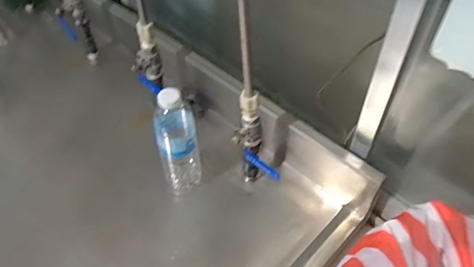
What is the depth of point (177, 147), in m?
0.616
